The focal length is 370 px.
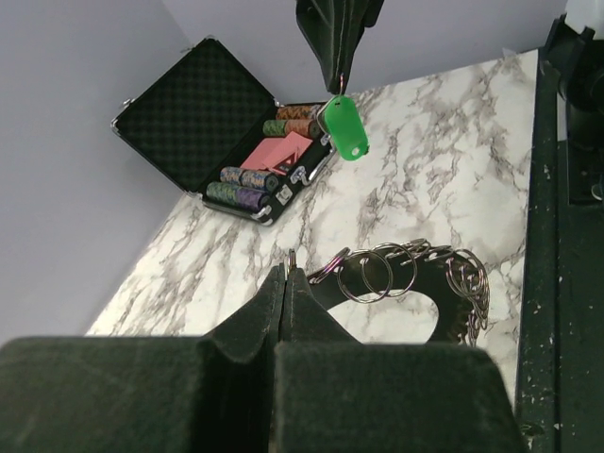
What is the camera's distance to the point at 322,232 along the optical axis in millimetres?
567

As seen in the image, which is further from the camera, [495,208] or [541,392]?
[495,208]

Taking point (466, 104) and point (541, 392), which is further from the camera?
point (466, 104)

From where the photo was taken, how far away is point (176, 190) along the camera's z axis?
87.7cm

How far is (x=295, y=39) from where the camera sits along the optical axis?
80.1 centimetres

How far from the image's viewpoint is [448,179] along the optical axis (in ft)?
1.688

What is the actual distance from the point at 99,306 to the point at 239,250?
332 mm

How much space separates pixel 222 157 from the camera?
0.796 meters

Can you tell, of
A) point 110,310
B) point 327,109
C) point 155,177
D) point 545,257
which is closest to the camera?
point 327,109

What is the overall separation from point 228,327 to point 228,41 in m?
0.922

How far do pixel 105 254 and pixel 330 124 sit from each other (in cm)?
66.9

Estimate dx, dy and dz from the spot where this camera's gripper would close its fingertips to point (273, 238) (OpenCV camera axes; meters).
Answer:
(-0.046, -0.007, 0.465)

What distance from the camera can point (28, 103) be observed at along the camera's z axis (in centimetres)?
63.5

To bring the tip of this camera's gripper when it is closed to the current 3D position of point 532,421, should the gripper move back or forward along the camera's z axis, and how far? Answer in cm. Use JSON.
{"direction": "forward", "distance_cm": 15.6}

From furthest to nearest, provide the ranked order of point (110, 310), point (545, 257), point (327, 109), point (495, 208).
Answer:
point (110, 310) > point (495, 208) > point (545, 257) > point (327, 109)

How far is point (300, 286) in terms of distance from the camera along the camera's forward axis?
12.1 cm

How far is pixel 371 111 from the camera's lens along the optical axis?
2.364 ft

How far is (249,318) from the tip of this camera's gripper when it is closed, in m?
0.057

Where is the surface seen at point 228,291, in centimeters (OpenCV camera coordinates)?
(-11.9, 9.5, 58.2)

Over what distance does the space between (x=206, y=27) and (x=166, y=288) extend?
0.608m

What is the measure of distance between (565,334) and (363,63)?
651mm

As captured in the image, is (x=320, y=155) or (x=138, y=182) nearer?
(x=320, y=155)

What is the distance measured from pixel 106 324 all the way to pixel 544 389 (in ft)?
2.260

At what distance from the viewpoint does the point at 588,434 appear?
0.933ft

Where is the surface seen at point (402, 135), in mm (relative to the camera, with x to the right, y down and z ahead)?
(167, -162, 627)

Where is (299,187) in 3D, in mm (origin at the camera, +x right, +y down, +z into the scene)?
(-9, -76, 649)

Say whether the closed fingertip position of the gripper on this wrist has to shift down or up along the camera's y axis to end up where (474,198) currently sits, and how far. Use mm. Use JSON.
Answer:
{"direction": "up", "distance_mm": 60}
